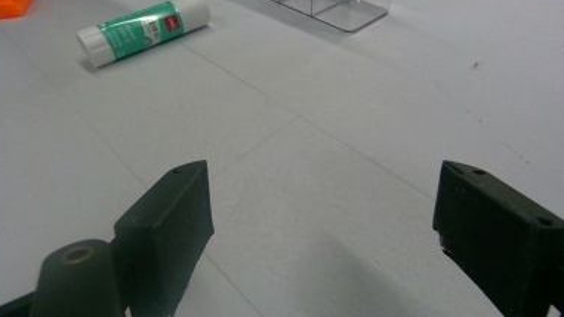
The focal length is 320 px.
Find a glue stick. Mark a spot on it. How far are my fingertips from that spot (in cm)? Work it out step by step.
Where the fingertips would meet: pixel (319, 181), depth ≈ 11.2 cm
Glue stick: pixel (129, 33), depth ≈ 23.0 cm
Forward = object depth - fingertip depth = 23.0 - 11.2 = 11.8 cm
Right of the fingertips ≈ -12.7 cm
Down from the fingertips ≈ -9.9 cm
Total distance = sqrt(forward^2 + right^2 + down^2) = sqrt(11.8^2 + (-12.7)^2 + (-9.9)^2) = 20.0 cm
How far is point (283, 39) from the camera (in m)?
0.256
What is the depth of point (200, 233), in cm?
9.0
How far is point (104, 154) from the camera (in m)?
0.178
